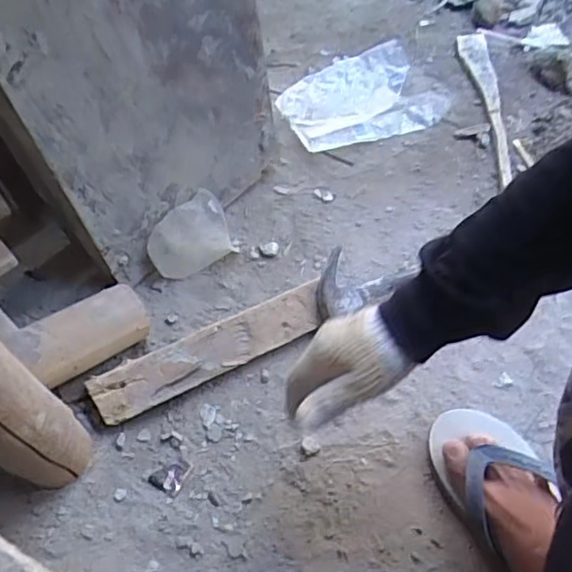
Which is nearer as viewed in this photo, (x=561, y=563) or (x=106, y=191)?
(x=561, y=563)

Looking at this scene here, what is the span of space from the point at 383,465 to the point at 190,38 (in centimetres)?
49.9

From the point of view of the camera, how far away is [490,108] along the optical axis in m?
0.907

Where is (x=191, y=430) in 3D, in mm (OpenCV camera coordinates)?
(-104, 158, 646)

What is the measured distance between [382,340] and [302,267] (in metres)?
0.324

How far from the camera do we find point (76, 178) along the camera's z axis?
610 millimetres

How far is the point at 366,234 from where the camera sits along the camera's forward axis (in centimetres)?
79.4

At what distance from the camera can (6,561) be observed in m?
0.358

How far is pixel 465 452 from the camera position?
0.594 meters

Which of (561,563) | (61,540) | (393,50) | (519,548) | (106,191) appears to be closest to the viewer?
(561,563)

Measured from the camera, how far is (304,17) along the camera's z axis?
3.486ft

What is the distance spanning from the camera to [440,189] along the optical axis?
83.2cm

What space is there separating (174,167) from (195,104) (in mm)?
79

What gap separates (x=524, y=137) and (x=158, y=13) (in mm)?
566

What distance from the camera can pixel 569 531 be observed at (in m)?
0.264

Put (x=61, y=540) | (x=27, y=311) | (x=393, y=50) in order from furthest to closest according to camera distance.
(x=393, y=50) > (x=27, y=311) > (x=61, y=540)

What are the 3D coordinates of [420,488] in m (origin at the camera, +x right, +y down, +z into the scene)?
(0.140, 0.210, 0.613)

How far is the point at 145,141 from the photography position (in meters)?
0.666

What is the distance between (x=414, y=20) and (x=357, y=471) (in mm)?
784

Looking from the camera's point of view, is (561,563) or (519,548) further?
(519,548)

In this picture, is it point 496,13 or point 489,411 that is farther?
point 496,13

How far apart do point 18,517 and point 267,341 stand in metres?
0.314

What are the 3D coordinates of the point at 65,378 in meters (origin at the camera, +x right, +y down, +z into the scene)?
(-0.234, 0.098, 0.627)
